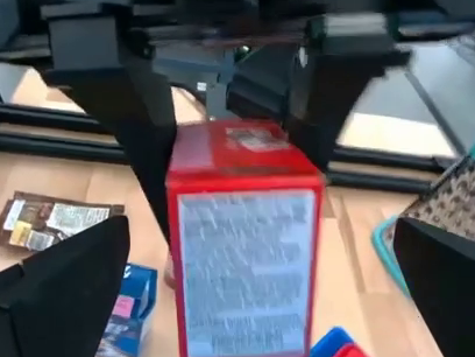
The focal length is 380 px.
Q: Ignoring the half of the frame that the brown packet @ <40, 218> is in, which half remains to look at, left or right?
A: right
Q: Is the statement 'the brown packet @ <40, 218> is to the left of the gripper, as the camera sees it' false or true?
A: true
